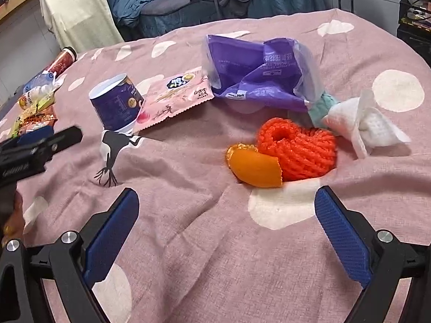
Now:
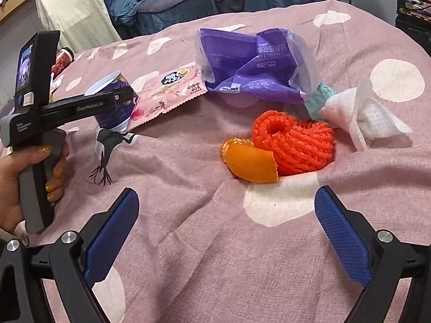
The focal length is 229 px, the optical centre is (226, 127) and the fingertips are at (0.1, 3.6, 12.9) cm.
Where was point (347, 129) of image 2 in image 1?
[349, 137]
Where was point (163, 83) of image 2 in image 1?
[169, 87]
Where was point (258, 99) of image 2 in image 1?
[263, 106]
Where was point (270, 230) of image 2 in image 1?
[274, 233]
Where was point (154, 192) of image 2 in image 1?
[161, 194]
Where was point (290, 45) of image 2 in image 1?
[296, 55]
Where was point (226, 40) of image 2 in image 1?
[233, 48]
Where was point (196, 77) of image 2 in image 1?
[202, 82]
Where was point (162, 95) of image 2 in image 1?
[168, 99]
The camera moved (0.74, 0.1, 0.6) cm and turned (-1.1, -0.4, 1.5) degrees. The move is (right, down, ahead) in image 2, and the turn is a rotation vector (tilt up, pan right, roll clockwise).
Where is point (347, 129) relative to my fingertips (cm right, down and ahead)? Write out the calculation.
Match in image 1: (349, 137)
Lens distortion: too large to triangulate
Depth ~ 17.7 cm
Right of the camera ~ 10.3 cm
Down from the camera ~ 0.2 cm
Offset = (right, down, depth) - fingertips = (10.3, 0.2, 17.7) - (0.1, 3.6, 12.9) = (10.2, -3.4, 4.8) cm
Is that point where the fingertips would close? no
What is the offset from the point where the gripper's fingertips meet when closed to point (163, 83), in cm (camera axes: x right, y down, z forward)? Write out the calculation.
Match in image 1: (169, 87)
Lens distortion: small
Without the rotation = (169, 87) rotated by (1.1, 0.4, -1.5) degrees = (169, 84)
Disparity in x = 169 - 163 = 6 px, too small to triangulate
Depth ~ 30.2 cm
Right of the camera ~ -8.6 cm
Down from the camera ~ -6.0 cm
Offset = (right, down, depth) - fingertips = (-8.6, -6.0, 30.2) - (0.1, 3.6, 12.9) = (-8.7, -9.6, 17.3) cm
Is that point where the fingertips would close? no
